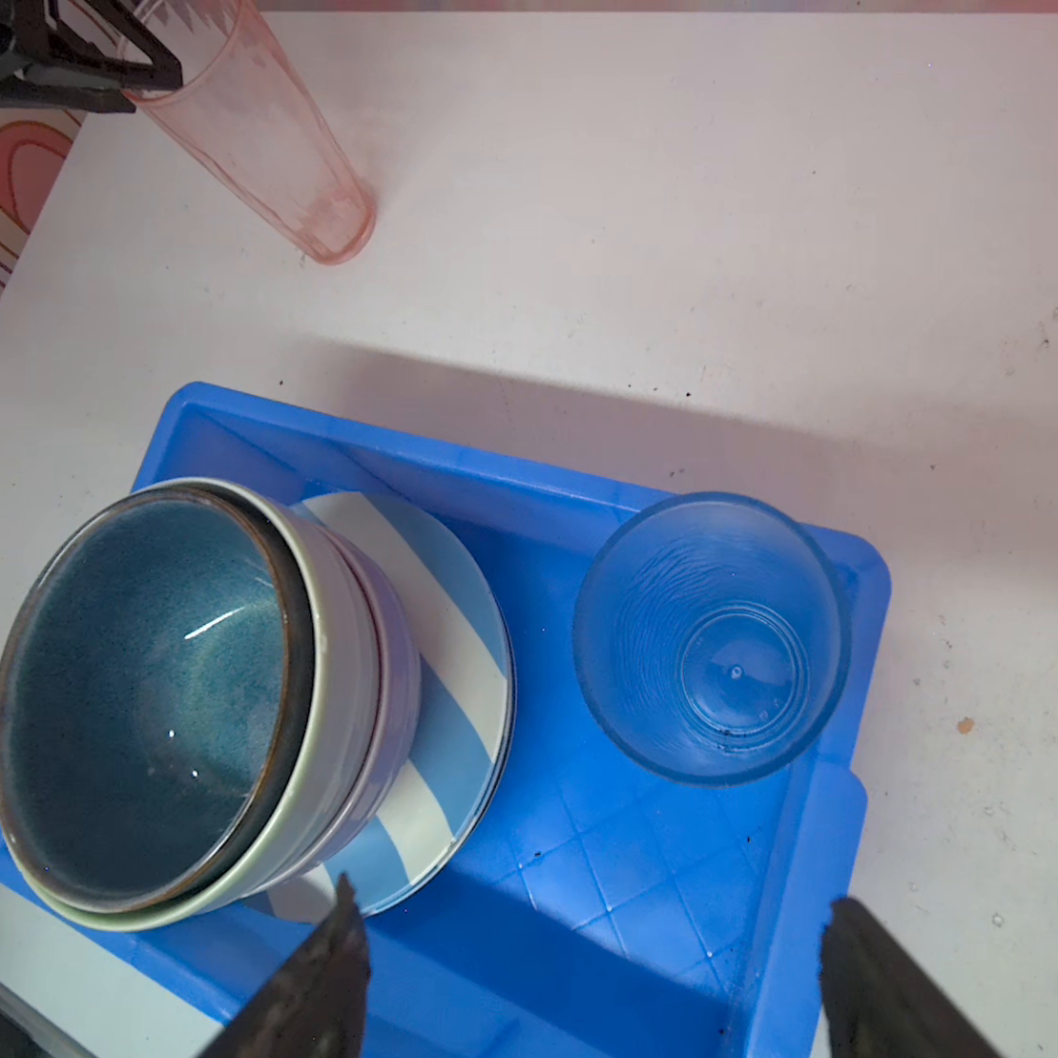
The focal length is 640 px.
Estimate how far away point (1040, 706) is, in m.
0.290
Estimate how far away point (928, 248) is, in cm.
35.1
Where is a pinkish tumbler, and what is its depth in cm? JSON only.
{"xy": [241, 113], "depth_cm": 35.2}
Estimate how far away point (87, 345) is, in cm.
51.6
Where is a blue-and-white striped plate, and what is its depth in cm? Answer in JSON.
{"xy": [432, 808], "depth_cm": 30.7}
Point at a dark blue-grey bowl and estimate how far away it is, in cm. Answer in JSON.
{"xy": [158, 657], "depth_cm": 29.2}
